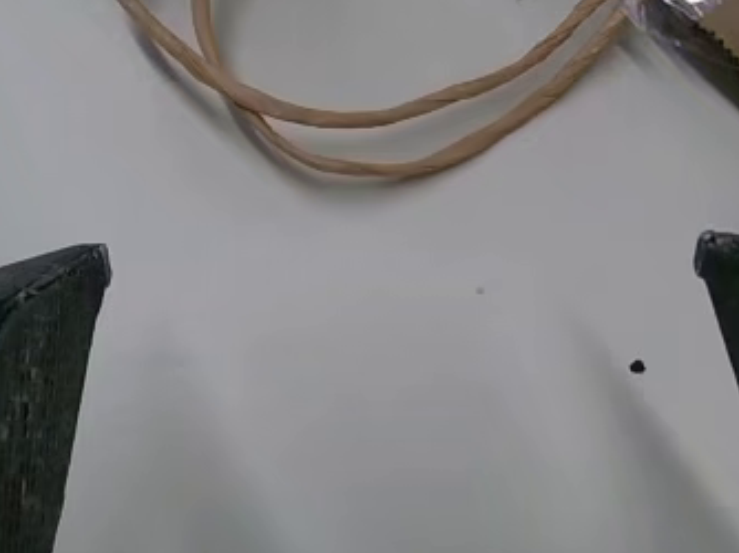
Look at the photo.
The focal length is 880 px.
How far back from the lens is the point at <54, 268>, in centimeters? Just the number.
8.9

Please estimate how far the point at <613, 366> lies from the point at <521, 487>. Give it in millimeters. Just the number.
27

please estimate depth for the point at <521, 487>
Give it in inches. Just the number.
5.7

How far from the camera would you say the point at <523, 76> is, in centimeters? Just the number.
17.1

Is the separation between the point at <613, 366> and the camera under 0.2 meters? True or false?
true

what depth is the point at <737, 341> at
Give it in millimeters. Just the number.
99

